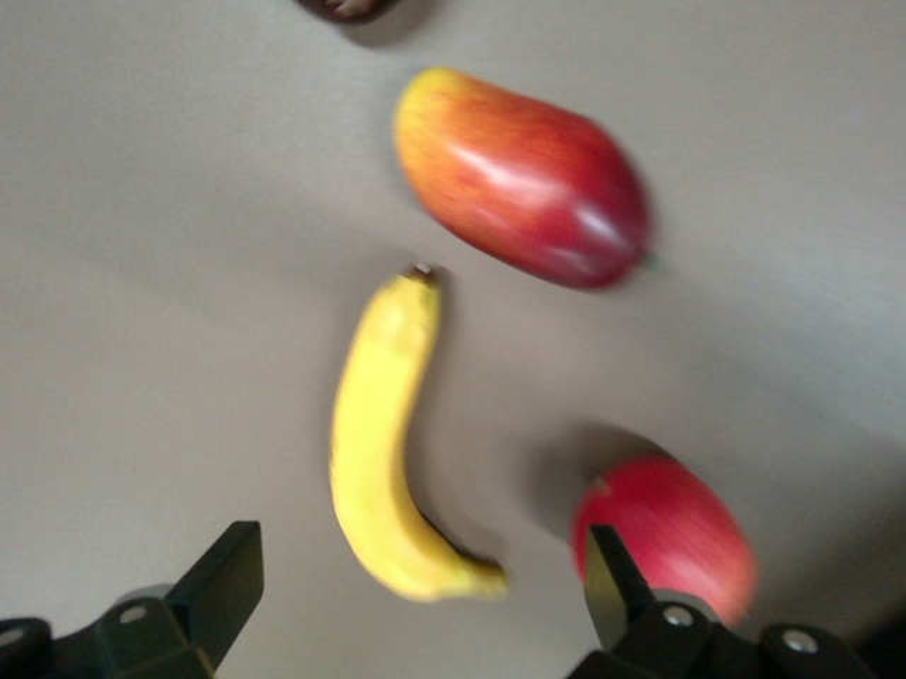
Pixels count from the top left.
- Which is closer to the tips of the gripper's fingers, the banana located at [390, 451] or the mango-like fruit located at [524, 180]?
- The banana.
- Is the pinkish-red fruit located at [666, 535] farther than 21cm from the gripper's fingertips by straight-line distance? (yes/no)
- No.
